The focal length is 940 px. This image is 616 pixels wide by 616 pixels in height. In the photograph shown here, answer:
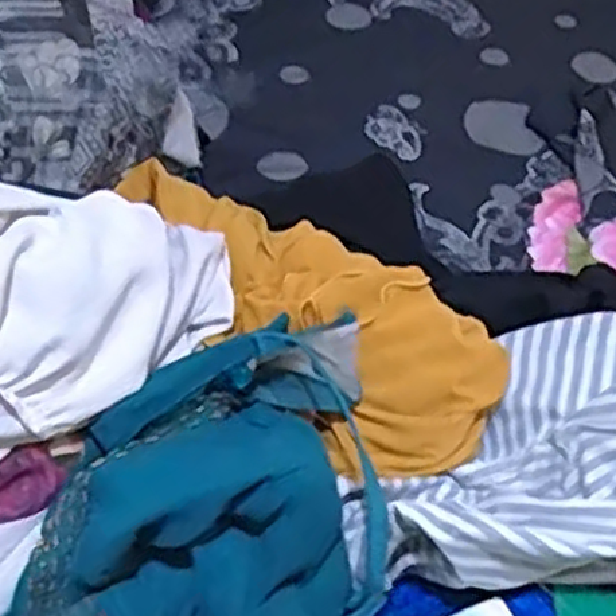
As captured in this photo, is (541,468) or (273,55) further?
(273,55)

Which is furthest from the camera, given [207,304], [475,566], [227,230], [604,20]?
[604,20]

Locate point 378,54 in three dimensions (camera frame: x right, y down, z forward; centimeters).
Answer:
(7.2, -26.1, 96.5)

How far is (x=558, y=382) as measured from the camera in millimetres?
571

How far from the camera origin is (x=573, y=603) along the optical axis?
0.541m

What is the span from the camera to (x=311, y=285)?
2.034 feet

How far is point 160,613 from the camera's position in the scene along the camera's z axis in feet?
1.711

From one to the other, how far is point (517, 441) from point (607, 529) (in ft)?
0.273

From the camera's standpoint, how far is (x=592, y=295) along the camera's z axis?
0.613 meters

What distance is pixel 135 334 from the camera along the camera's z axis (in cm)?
55.0

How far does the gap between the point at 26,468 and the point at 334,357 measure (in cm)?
19.3

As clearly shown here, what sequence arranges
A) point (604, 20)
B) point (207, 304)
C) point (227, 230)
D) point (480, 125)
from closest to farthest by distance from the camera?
point (207, 304)
point (227, 230)
point (480, 125)
point (604, 20)

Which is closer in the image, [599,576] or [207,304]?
[599,576]

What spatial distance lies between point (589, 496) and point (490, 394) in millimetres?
75

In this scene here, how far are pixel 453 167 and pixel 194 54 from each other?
0.948 ft

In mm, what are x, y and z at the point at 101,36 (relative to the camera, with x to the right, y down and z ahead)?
(-154, -203, 679)

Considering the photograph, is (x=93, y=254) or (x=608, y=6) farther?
(x=608, y=6)

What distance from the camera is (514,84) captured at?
0.946 m

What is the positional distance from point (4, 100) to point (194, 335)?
20.7 cm

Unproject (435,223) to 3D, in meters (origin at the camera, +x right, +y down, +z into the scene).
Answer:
(0.110, -0.075, 0.836)

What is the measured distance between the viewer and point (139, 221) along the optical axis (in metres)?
0.592

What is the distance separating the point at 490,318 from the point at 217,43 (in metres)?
0.484

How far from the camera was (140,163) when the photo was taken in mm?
708
